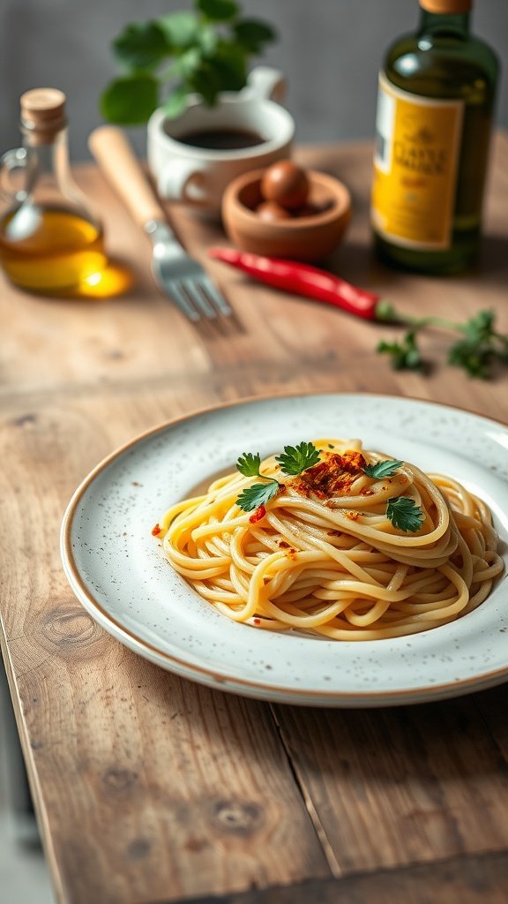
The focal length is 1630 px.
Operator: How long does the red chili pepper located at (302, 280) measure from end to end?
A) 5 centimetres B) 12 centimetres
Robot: B
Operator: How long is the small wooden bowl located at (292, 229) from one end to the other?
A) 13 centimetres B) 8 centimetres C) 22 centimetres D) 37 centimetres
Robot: B
